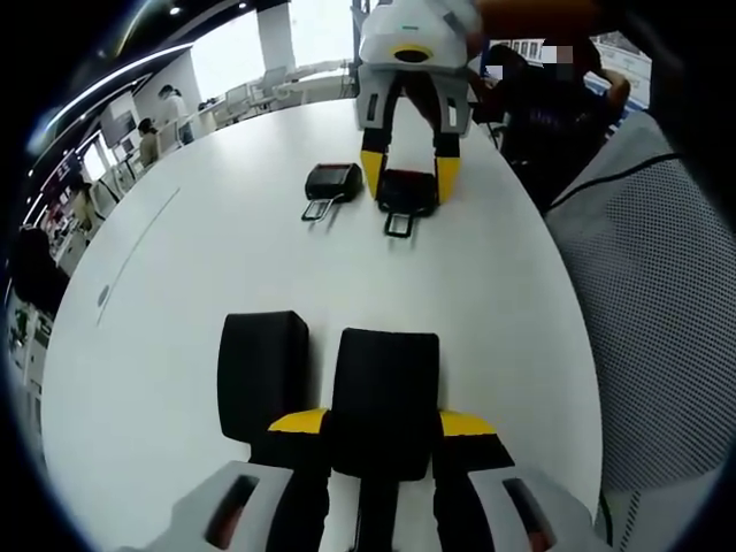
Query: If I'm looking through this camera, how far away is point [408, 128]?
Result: Close to 0.344 m.
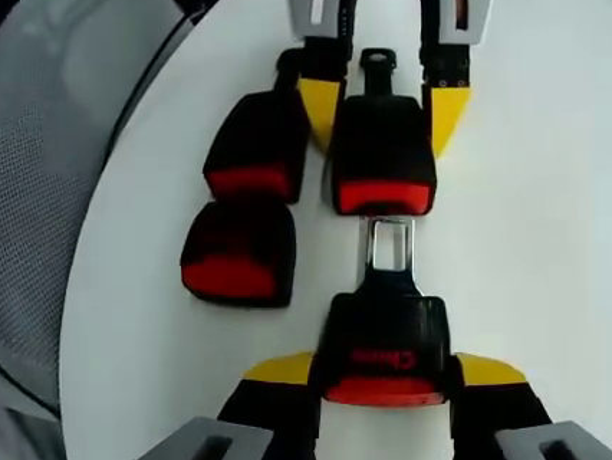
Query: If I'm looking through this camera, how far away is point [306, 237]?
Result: Close to 0.162 m.
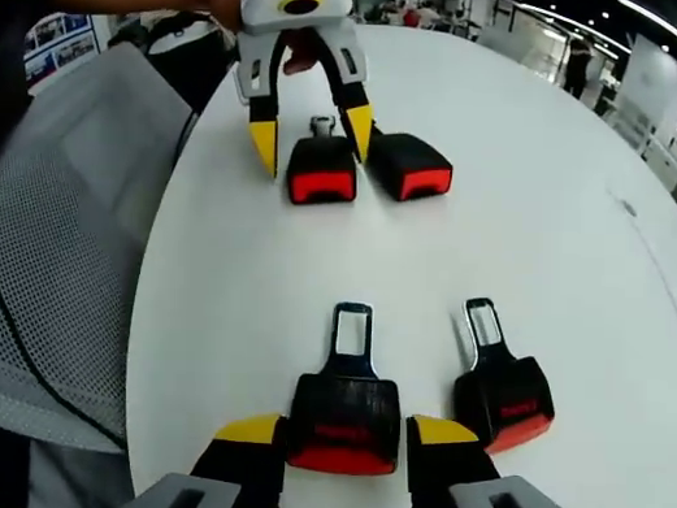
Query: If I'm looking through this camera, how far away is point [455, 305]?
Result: Close to 0.161 m.
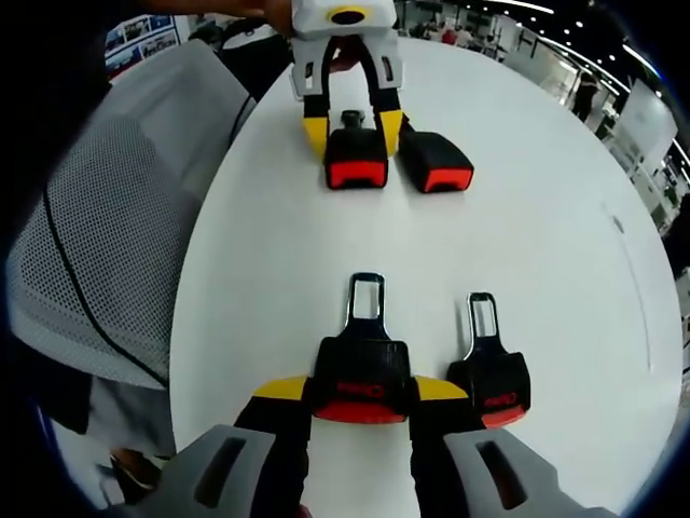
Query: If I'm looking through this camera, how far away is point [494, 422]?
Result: Close to 0.084 m.
